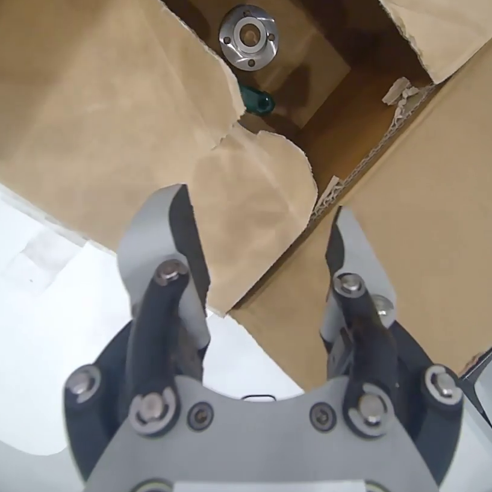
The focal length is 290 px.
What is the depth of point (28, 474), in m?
1.180
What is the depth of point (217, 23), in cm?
26.6
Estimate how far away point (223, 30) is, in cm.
26.5
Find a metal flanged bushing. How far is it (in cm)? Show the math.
Location: (247, 31)
Opposite edges: (248, 5), (248, 70)
Size in the image = 70 - 5 = 65 px
Actual size ~ 5.9 cm
Depth = focal length * actual size / size in the image = 290 * 5.9 / 65 = 26.3 cm
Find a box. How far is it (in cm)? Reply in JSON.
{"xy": [41, 59], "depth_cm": 12.4}
